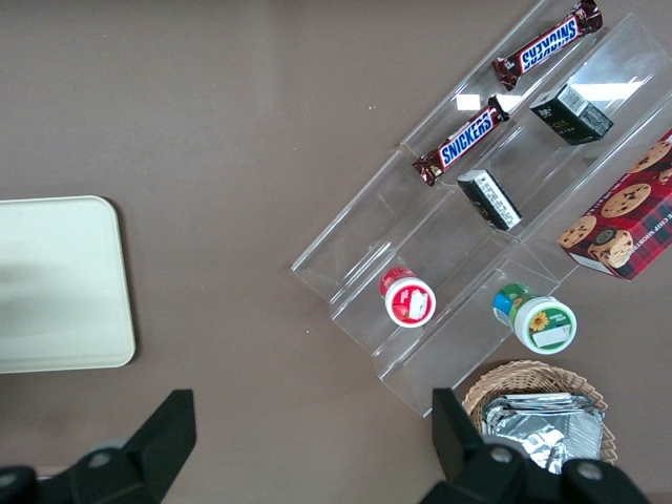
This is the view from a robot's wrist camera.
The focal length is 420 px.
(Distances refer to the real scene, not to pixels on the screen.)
Distance (the spot at pixel (469,186), the spot at pixel (371,312)) ... 227 mm.
farthest of the spot at pixel (469,186) and the spot at pixel (488,423) ... The spot at pixel (488,423).
camera-to-spot at pixel (473,226) distance ... 588 mm.
